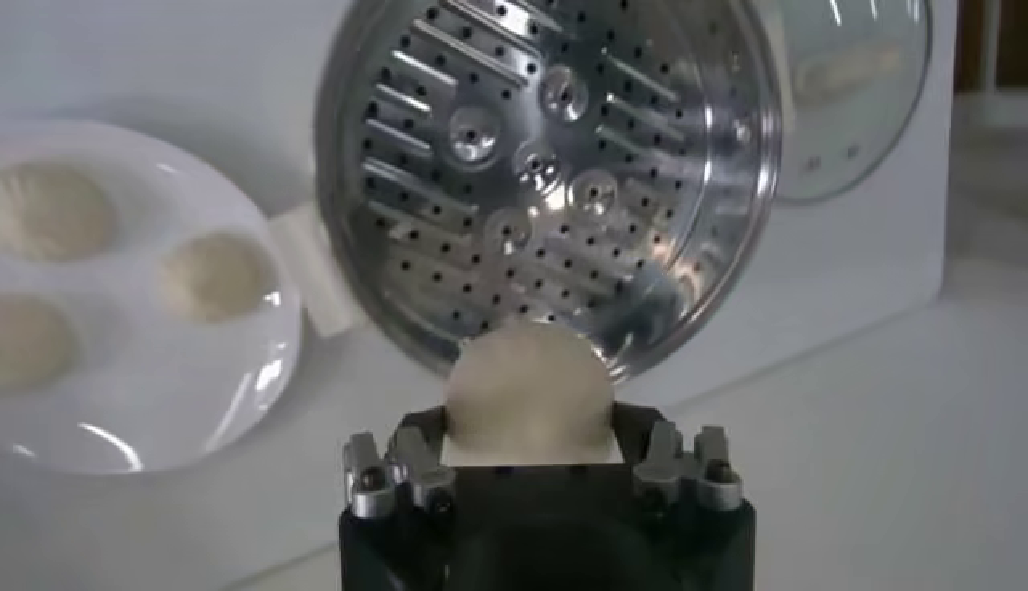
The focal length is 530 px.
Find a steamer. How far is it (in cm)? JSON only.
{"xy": [554, 169], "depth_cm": 39.3}
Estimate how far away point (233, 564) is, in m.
0.584
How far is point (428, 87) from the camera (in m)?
0.353
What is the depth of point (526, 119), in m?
0.377
